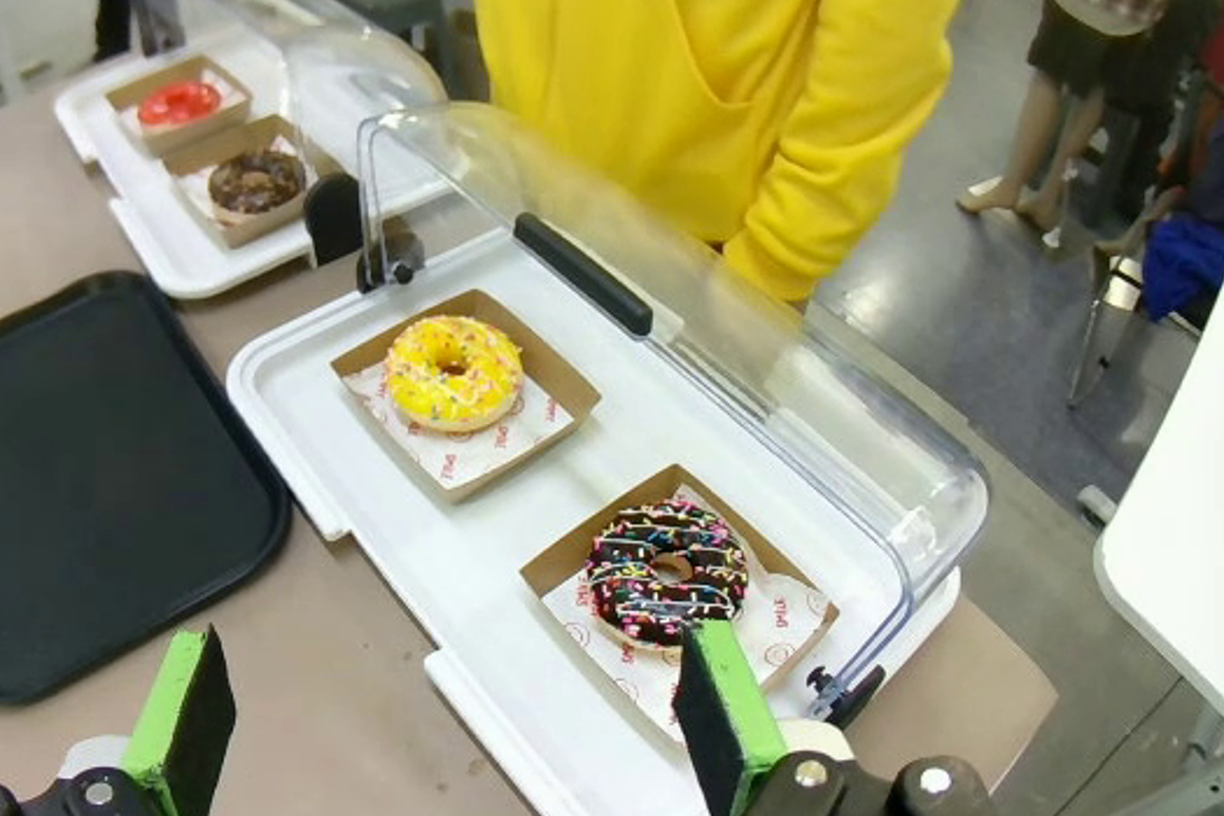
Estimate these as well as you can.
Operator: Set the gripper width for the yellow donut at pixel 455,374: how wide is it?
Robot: 94 mm
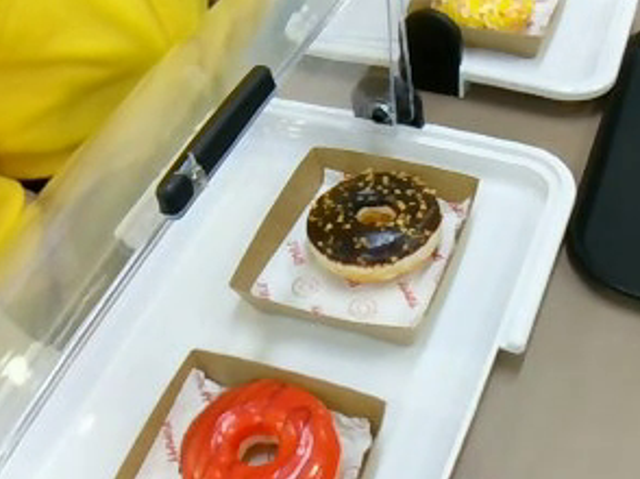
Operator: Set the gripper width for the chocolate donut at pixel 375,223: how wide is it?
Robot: 90 mm
